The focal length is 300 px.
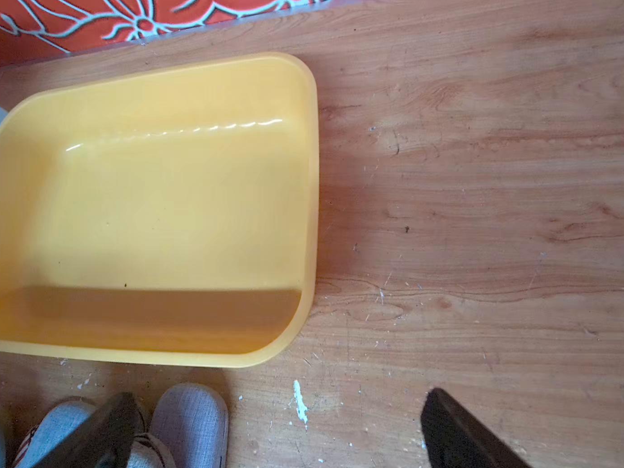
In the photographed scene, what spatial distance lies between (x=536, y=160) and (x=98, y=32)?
0.593 m

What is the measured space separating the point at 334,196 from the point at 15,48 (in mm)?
594

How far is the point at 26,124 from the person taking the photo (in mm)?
325

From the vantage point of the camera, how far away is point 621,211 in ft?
0.847

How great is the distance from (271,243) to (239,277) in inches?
1.69

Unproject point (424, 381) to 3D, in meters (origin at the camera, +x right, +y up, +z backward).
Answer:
(0.083, -0.103, -0.237)

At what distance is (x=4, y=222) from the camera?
30.7 centimetres

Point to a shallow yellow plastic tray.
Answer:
(308, 180)

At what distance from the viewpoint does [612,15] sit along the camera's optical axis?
0.316m

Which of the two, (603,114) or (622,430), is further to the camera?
(603,114)

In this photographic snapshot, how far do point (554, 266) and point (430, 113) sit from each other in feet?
0.532

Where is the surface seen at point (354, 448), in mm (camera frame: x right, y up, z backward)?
(30, -148, -228)

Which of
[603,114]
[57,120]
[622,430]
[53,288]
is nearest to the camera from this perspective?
[622,430]

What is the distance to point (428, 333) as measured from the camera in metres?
0.248

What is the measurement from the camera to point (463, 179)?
0.932 ft

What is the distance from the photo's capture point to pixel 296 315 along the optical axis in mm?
193

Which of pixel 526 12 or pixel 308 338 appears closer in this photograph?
pixel 308 338

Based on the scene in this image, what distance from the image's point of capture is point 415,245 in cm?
27.1
